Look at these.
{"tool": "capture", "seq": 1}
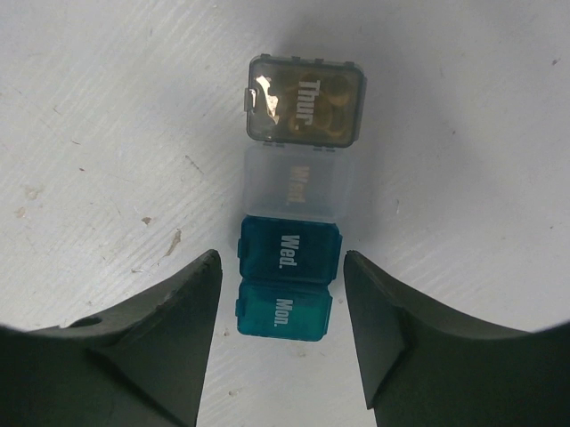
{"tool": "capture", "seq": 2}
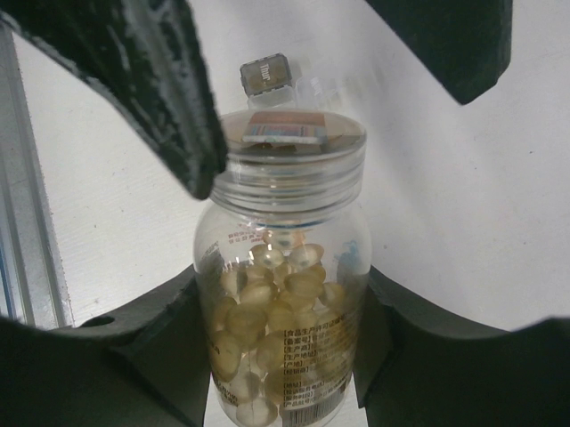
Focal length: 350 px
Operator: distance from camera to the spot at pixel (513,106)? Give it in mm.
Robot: 269 millimeters
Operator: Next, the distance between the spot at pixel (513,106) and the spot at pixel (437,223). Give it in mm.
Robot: 111 millimeters
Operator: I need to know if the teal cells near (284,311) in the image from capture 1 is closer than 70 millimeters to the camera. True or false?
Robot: False
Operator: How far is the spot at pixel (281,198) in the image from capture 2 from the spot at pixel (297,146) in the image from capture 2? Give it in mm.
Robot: 11 millimeters
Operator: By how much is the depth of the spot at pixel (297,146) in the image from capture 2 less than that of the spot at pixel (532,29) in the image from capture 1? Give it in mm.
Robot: 58 millimeters
